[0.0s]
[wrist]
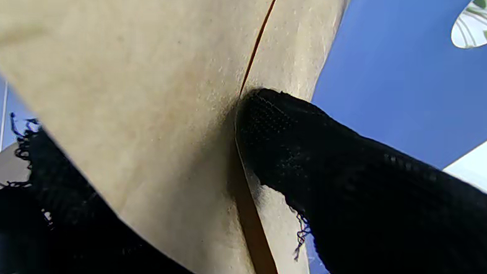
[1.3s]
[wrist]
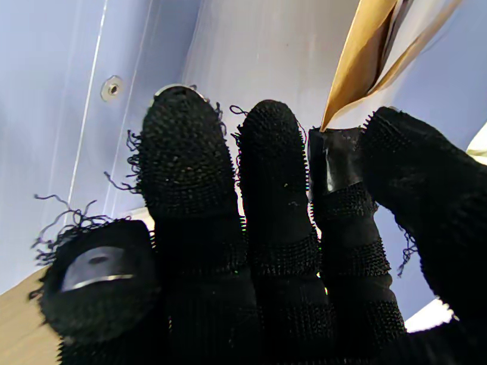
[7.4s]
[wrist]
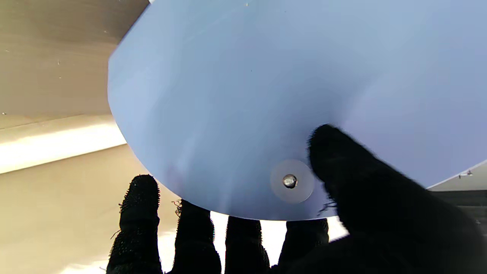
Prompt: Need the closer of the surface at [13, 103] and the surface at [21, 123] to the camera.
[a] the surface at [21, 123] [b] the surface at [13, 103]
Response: b

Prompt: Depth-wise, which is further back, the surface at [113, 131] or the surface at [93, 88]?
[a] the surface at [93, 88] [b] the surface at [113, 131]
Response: b

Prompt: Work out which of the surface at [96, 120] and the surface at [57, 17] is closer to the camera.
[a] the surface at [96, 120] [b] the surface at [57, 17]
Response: b

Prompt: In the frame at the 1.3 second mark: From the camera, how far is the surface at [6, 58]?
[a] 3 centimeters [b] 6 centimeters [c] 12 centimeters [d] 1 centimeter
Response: c

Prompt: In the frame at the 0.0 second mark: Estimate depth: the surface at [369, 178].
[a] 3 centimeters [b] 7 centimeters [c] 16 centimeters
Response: b

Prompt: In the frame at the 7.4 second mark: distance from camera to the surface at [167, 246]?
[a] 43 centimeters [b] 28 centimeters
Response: a

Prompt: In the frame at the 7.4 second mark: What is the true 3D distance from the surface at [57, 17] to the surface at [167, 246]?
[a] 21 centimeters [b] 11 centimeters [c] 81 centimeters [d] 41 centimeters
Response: d

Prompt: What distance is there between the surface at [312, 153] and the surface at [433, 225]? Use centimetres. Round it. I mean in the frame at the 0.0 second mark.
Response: 3 centimeters

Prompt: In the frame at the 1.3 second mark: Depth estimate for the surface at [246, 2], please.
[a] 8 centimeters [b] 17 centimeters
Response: b

